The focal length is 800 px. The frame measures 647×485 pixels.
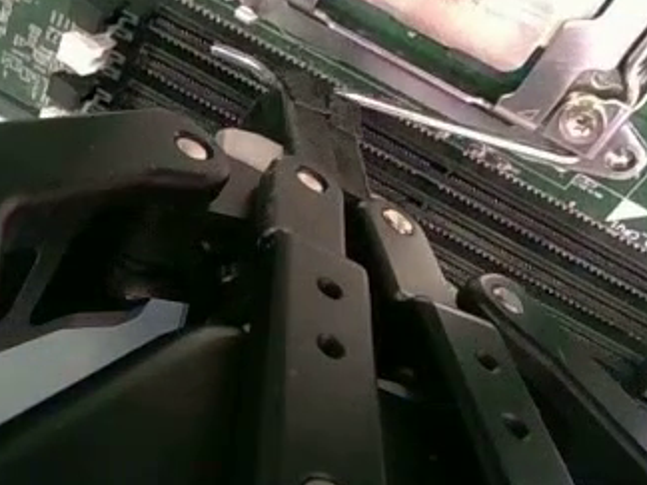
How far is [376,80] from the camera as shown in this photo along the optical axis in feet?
0.540

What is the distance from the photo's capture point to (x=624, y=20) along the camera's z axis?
13.9 centimetres

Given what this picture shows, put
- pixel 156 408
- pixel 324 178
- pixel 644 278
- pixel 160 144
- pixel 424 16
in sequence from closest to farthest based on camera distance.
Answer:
1. pixel 156 408
2. pixel 160 144
3. pixel 324 178
4. pixel 424 16
5. pixel 644 278

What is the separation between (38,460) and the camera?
0.063 metres

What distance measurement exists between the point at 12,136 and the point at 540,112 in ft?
0.329

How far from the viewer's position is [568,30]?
0.141 m

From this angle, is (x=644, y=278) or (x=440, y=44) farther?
(x=644, y=278)

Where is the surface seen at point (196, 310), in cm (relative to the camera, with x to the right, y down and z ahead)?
(-1.8, 0.9, 11.1)

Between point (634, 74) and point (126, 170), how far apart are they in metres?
0.095

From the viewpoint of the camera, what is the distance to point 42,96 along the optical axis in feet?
0.615

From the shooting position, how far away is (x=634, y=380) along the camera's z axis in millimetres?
183

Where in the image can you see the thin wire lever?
(482,138)

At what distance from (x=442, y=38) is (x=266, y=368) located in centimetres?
9.0

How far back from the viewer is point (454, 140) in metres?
0.168

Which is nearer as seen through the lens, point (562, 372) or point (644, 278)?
point (562, 372)

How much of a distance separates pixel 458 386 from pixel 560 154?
8.4 cm

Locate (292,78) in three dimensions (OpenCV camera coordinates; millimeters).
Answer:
(-6, -33, 157)

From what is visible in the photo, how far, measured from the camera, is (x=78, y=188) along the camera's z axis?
0.089 metres
